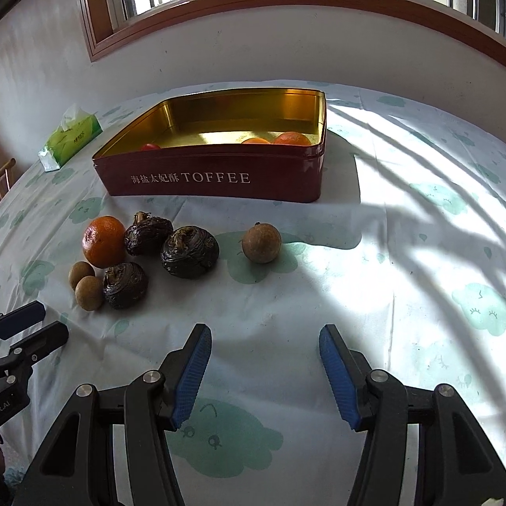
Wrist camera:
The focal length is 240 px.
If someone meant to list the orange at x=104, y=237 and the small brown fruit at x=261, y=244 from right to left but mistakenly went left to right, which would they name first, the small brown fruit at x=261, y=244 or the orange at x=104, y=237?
the orange
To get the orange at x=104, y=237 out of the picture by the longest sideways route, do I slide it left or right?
right
